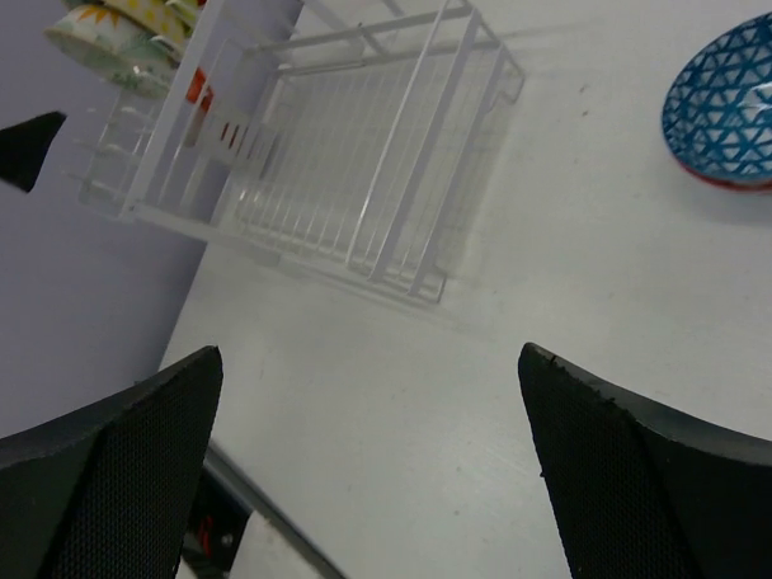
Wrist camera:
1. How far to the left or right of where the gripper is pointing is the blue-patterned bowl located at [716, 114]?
right 244 mm
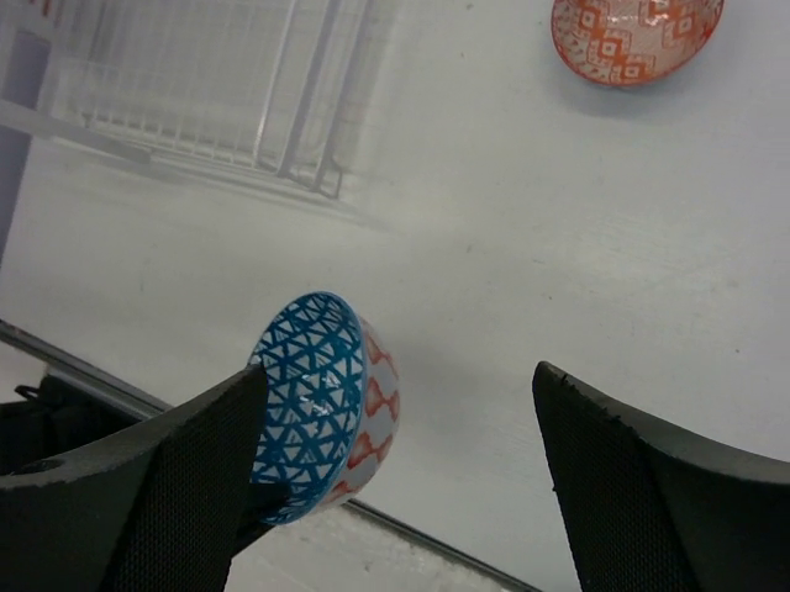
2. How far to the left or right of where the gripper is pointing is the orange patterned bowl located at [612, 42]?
right 176 mm
